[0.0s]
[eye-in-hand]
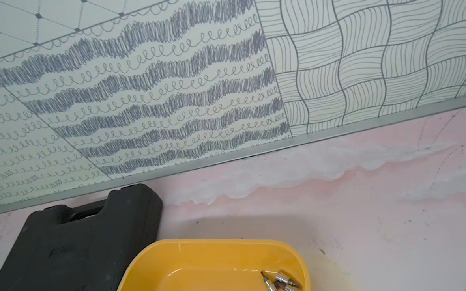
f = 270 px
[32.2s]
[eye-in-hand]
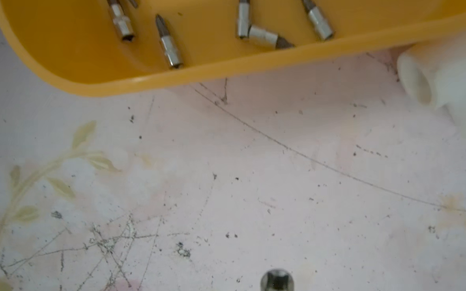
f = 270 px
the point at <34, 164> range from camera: 24.0 cm.
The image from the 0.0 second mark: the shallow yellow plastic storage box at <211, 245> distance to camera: 34.6 cm.
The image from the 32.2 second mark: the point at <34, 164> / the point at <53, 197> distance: 2.8 cm.
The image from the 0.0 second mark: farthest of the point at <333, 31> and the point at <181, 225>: The point at <181, 225>.
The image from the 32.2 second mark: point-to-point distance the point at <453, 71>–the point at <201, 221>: 17.8 cm.
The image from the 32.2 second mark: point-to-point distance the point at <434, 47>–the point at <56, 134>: 26.1 cm.
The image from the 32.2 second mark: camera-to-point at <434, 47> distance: 11.8 cm.
